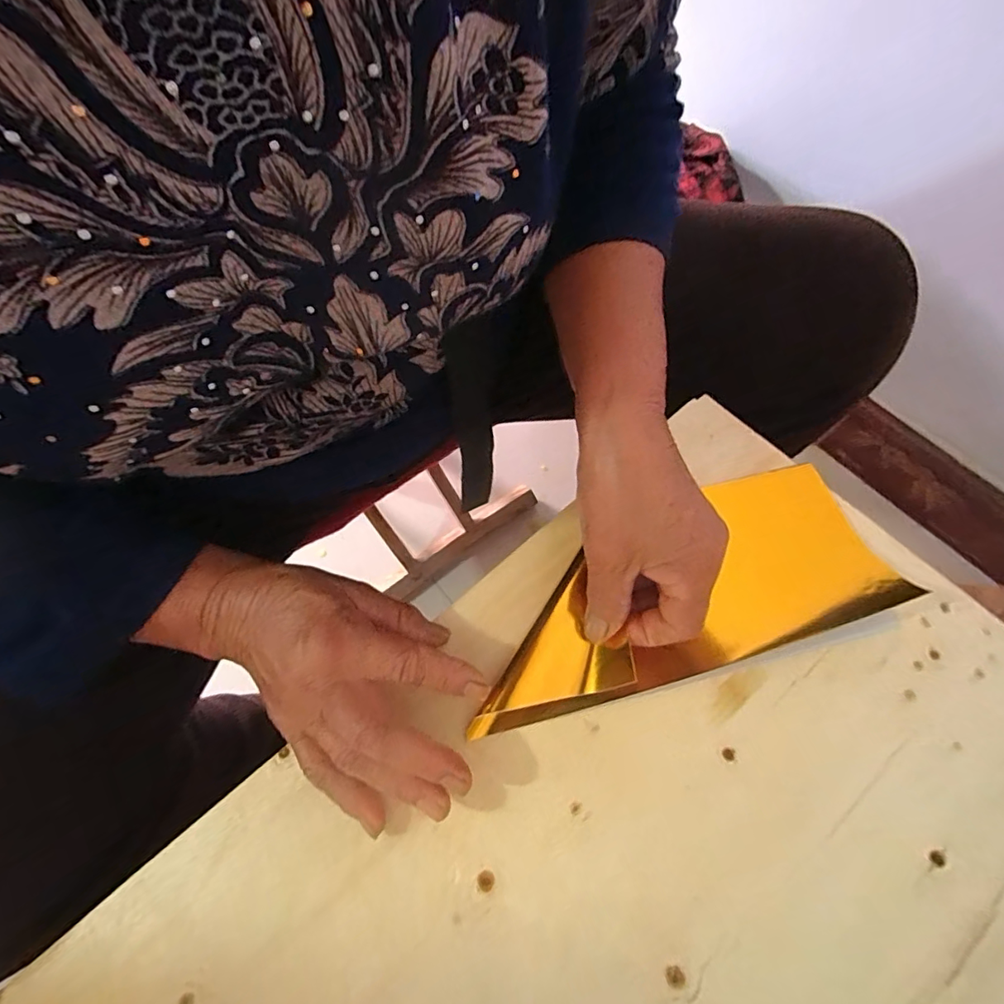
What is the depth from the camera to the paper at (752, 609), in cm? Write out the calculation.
Opposite edges: (465, 734), (909, 583)
True size across the view ≈ 27.3 cm
Apparent size = sqrt((909 - 465)^2 + (734 - 583)^2) = 469 px
Focal length ≈ 500 px
Depth = focal length * true size / apparent size = 500 * 27.3 / 469 = 29.1 cm
